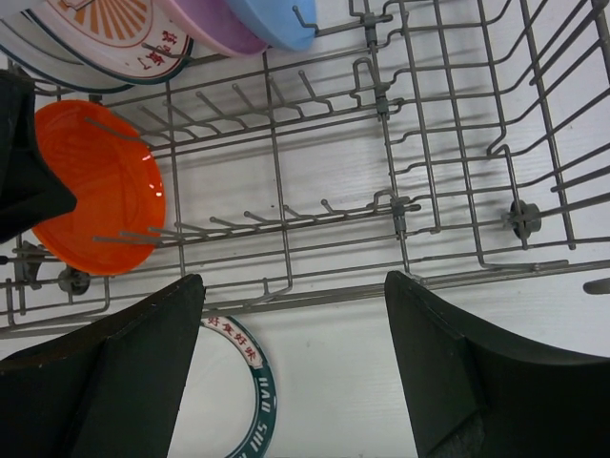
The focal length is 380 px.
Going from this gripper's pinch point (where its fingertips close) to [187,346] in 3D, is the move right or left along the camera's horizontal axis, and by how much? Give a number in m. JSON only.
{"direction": "left", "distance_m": 0.036}

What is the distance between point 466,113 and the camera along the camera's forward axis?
373mm

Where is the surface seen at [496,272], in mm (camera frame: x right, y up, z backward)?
(182, -39, -360)

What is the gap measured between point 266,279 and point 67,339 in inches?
12.27

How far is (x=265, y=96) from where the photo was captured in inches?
16.03

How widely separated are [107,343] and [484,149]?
1.234 feet

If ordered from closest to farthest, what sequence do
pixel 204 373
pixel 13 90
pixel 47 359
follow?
1. pixel 47 359
2. pixel 13 90
3. pixel 204 373

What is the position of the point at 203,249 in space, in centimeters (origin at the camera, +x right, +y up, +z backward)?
(-11.3, -1.9, -41.0)

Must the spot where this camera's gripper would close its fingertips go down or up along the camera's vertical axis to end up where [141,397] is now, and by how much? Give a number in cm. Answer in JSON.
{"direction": "down", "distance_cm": 2.3}

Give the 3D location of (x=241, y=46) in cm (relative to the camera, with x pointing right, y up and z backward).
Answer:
(-5.1, 14.5, -29.3)

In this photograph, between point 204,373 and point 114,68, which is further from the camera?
point 204,373

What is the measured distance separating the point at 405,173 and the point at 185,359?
1.000 ft

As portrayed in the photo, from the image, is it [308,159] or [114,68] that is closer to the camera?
[114,68]

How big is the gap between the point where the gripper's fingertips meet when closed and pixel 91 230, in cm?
24.0

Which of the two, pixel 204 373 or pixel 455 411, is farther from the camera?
pixel 204 373

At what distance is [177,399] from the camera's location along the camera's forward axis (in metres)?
0.120

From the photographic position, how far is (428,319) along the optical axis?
0.317 feet

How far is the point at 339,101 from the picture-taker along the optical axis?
1.294 ft

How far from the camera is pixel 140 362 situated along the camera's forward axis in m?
0.094

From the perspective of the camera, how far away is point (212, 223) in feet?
1.350

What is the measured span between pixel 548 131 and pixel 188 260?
1.254ft

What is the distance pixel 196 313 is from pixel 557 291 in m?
0.347

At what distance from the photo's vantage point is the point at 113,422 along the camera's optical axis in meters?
0.081

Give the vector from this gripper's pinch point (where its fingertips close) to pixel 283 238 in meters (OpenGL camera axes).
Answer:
(-0.019, 0.013, -0.245)

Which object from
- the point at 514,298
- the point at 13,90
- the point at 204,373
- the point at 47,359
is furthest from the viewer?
the point at 204,373

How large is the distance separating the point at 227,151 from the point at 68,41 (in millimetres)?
172

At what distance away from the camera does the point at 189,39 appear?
14.08 inches
